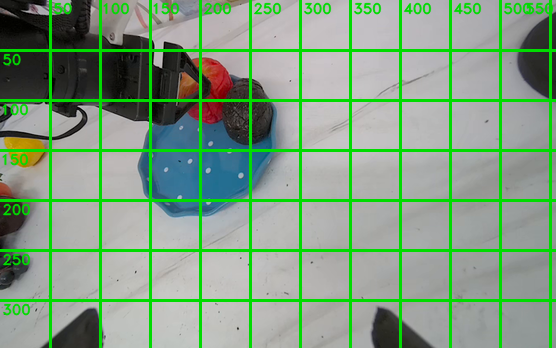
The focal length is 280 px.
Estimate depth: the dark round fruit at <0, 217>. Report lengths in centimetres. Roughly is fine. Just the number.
36
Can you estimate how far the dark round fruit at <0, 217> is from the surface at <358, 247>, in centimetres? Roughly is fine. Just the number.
51
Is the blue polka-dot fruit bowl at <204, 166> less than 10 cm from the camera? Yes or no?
No
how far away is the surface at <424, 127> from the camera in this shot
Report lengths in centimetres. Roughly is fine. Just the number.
31
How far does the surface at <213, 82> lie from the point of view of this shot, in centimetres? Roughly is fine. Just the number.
32
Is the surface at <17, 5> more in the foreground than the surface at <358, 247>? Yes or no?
Yes
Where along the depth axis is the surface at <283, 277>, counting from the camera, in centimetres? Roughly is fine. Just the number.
28
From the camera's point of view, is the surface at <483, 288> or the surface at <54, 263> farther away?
surface at <54, 263>
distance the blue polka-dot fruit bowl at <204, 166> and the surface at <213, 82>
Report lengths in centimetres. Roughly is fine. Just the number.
10
